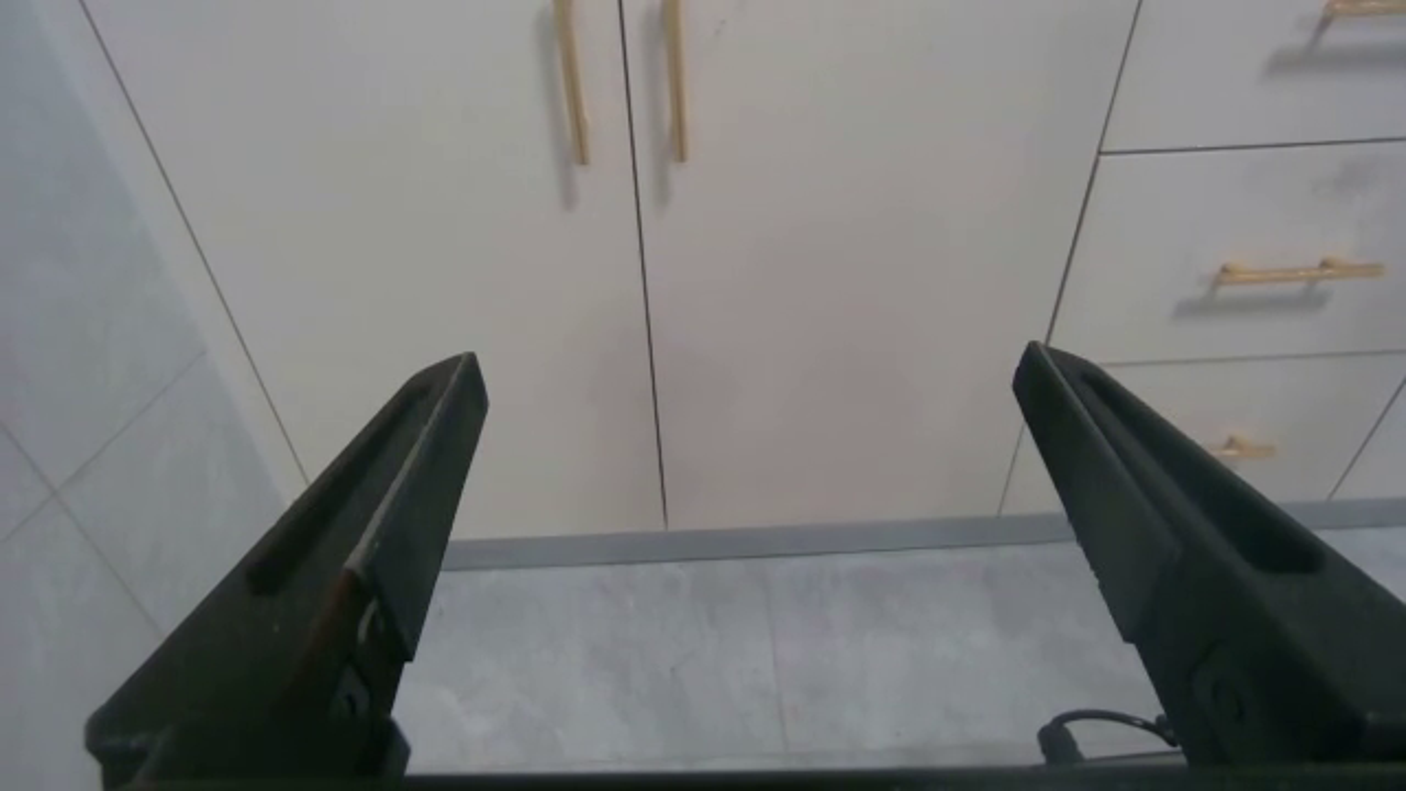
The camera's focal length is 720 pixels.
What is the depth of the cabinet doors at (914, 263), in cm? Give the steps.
True span ≈ 39.0 cm
Opposite edges: (649, 263), (1062, 263)
Span in pixels = 1062 − 649 = 413 px
Depth = focal length × true span ÷ span in pixels = 720 × 39.0 ÷ 413 = 68.0 cm
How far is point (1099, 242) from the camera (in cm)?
66.3
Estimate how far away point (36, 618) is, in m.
0.48
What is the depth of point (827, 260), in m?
0.66
